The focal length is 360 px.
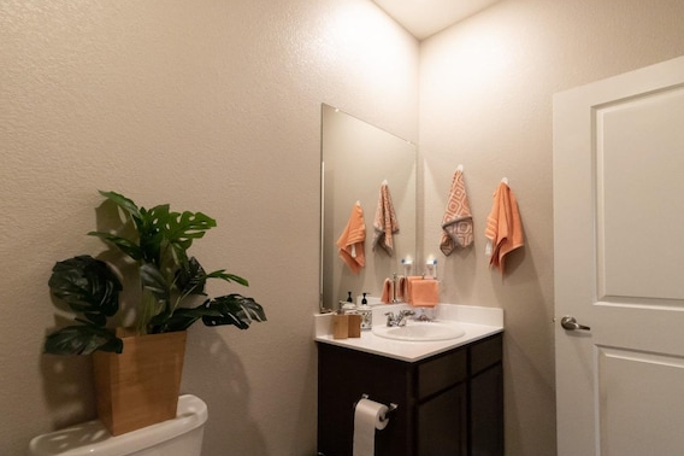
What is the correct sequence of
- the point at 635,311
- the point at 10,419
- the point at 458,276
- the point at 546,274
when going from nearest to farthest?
1. the point at 10,419
2. the point at 635,311
3. the point at 546,274
4. the point at 458,276

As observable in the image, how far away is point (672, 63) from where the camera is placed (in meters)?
1.44

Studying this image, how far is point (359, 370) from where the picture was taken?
1570mm

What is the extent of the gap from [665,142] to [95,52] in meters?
2.12

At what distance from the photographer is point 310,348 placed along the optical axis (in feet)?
5.62

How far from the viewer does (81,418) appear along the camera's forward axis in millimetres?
1073

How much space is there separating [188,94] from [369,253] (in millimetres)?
1222

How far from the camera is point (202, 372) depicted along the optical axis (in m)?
1.35

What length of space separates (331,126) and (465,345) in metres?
1.27

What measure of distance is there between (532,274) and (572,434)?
748mm

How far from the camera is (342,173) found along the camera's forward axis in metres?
1.94

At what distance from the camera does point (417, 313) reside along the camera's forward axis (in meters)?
2.24

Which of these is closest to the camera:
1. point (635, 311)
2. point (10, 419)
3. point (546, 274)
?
point (10, 419)

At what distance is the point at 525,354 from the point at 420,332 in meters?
0.56

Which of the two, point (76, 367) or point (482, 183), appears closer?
point (76, 367)

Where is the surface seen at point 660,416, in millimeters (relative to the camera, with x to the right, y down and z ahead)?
(1268, 749, 1425)

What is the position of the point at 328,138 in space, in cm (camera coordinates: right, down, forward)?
(-7, -46, 185)

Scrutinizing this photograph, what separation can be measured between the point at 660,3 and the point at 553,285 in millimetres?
1381

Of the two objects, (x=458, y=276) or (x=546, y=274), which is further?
(x=458, y=276)

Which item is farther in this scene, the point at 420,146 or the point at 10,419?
the point at 420,146

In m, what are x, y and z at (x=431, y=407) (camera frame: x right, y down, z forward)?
(0.37, 0.74, 1.50)

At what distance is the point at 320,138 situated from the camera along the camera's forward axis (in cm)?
181

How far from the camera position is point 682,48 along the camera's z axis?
1543 millimetres
